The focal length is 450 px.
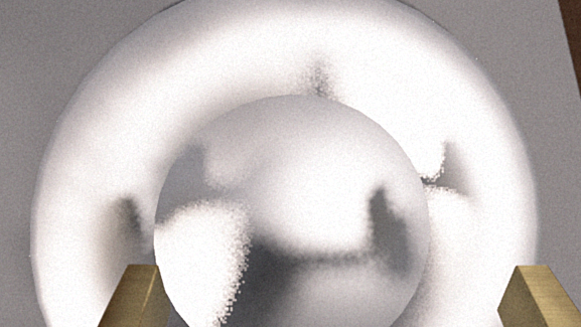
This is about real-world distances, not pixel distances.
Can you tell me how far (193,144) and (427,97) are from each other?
0.10m

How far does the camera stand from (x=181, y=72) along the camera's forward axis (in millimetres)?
189

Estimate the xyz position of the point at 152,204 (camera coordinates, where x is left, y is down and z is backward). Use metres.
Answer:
(0.060, 0.018, -0.198)

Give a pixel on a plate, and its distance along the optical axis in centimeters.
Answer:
[288, 175], 20.3 centimeters

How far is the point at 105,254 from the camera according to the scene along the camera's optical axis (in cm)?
19.2

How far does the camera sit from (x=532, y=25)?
0.21 metres

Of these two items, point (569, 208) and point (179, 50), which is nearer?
point (179, 50)

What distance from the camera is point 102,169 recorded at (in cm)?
18.8

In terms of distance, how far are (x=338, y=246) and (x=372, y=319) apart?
38 mm

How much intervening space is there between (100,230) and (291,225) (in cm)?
8.2

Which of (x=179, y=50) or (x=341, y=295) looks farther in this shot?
(x=341, y=295)

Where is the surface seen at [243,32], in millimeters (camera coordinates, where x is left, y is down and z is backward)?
(20, -55, -189)

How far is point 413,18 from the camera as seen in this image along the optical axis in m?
0.19

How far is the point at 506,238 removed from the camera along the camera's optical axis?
0.670 ft

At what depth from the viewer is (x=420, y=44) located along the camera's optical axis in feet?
0.64

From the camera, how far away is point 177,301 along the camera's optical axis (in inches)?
7.96

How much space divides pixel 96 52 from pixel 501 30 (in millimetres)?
184
